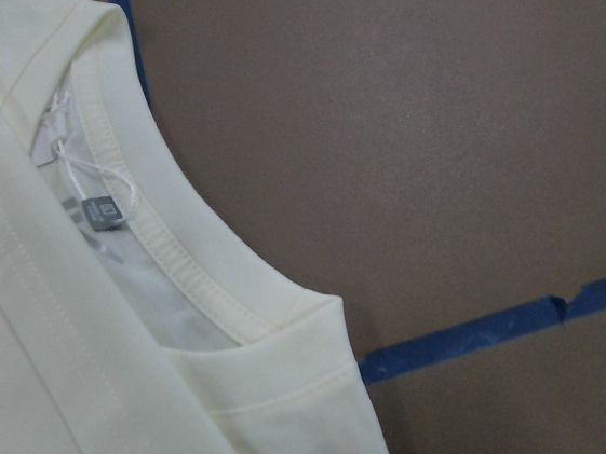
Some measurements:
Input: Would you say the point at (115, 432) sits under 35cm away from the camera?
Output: Yes
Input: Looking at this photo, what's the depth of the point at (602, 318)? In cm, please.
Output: 16.8cm
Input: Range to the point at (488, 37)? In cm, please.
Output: 21.6cm
